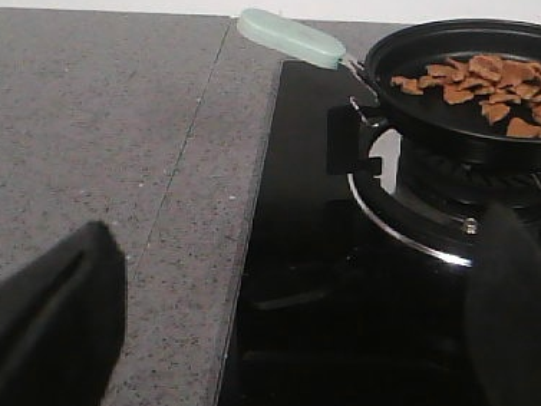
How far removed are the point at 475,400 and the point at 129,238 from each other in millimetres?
216

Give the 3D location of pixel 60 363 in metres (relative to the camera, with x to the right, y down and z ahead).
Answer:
(-0.027, 0.020, 0.096)

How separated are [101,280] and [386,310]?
28.8 cm

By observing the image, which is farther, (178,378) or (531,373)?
(178,378)

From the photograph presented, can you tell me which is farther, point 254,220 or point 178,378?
point 254,220

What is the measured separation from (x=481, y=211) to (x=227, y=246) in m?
0.152

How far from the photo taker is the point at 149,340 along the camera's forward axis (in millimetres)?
371

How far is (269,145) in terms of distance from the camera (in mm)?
506

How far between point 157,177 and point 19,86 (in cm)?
17.9

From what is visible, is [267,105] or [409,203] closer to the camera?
[409,203]

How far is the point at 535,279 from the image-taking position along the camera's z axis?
9.9cm

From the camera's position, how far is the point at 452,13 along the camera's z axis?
67.1 centimetres

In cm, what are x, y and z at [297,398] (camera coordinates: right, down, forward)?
(1.3, 8.9, 33.9)

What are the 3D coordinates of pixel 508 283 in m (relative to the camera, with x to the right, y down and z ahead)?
(0.036, 0.012, 0.107)

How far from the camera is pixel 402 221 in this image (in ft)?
1.352

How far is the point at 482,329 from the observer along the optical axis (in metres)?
0.115

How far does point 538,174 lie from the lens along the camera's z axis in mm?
373

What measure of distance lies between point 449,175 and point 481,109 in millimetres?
44

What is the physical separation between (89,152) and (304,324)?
0.220 meters

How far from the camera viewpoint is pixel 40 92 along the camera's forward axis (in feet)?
1.884

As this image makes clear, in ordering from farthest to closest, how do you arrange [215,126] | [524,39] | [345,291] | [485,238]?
[215,126] > [524,39] > [345,291] > [485,238]

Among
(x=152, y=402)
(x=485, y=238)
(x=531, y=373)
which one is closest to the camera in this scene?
(x=531, y=373)

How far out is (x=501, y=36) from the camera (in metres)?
0.468
